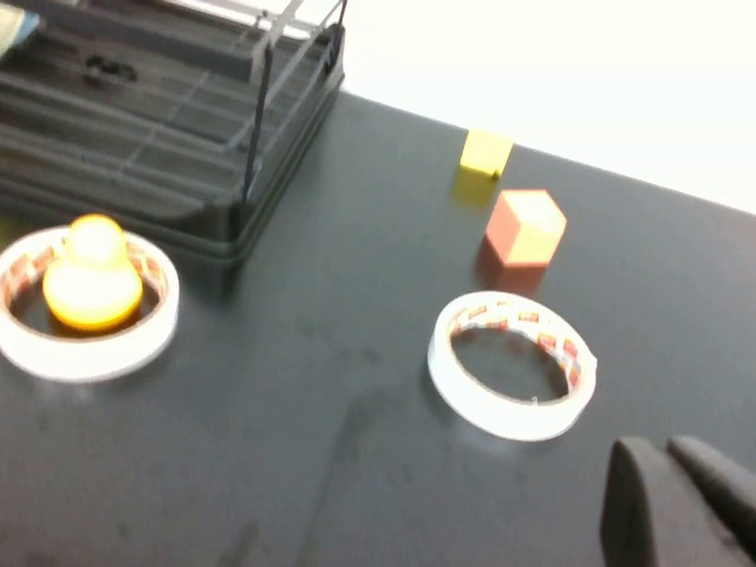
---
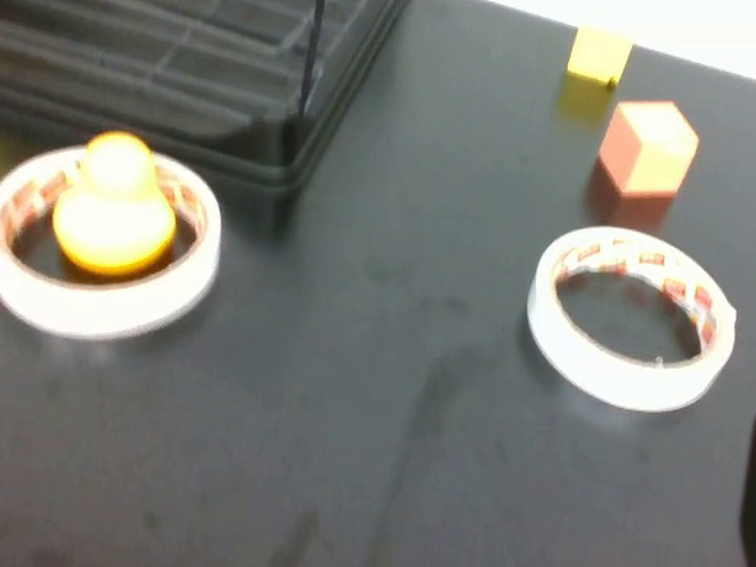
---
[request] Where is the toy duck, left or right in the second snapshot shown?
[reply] left
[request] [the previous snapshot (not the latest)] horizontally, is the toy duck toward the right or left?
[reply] left
